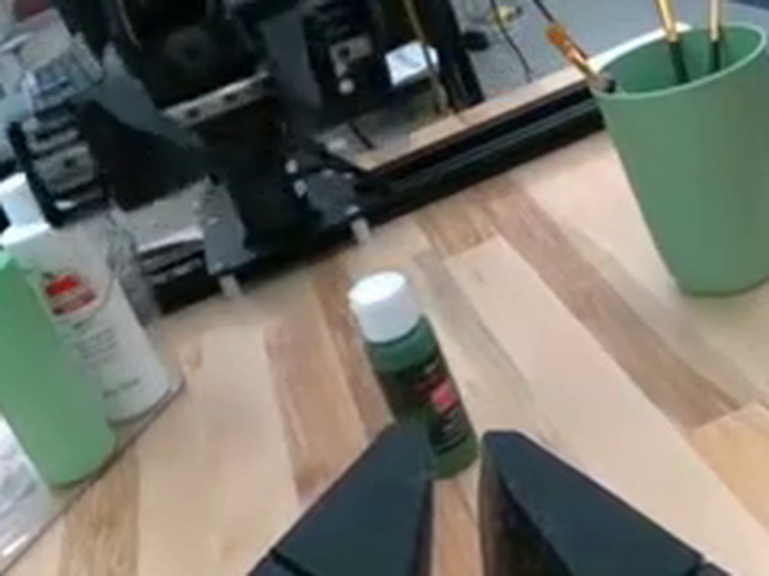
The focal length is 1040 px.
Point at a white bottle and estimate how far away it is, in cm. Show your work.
Location: (120, 363)
Endpoints: (10, 181), (153, 408)
Size in the image = √((153 - 10)² + (408 - 181)²) = 268 px
Real size ≈ 16.7 cm
Distance from the camera = focal length · real size / size in the image = 1040 · 16.7 / 268 = 64.8 cm
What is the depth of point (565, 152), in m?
0.800
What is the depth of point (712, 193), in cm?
51.3
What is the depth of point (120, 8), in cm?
47.3
